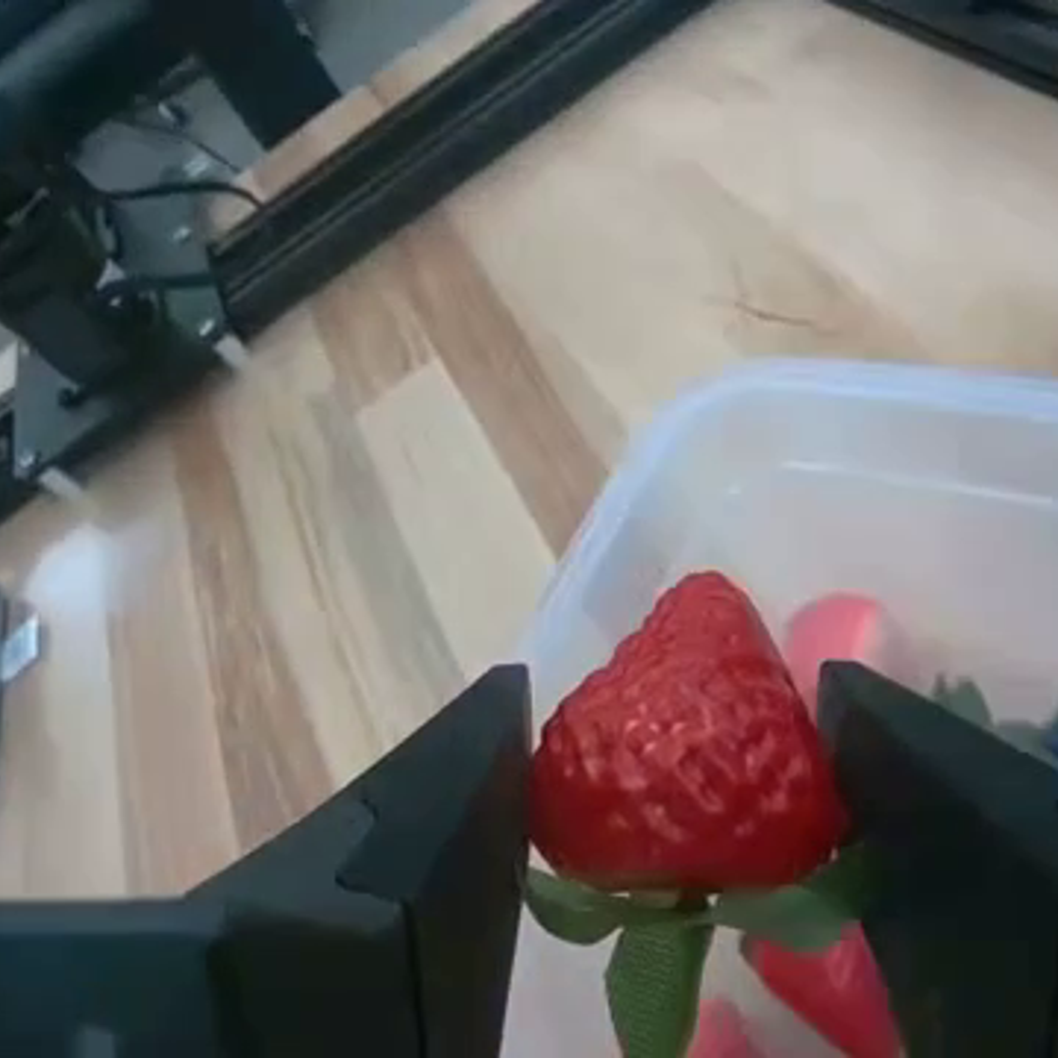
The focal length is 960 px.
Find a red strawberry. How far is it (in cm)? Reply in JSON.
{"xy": [683, 783], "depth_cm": 8.7}
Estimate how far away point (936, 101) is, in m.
0.350
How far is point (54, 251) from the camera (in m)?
0.421
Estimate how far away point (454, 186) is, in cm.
46.6
